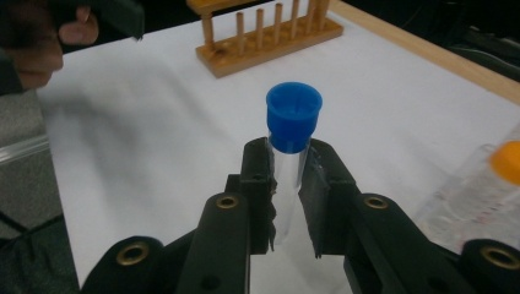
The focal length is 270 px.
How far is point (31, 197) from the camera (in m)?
0.975
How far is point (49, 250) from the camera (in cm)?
28.2
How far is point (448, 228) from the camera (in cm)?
15.8
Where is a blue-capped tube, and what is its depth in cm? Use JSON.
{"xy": [293, 120], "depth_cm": 6.3}
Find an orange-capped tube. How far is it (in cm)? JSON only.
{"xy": [505, 162], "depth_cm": 12.6}
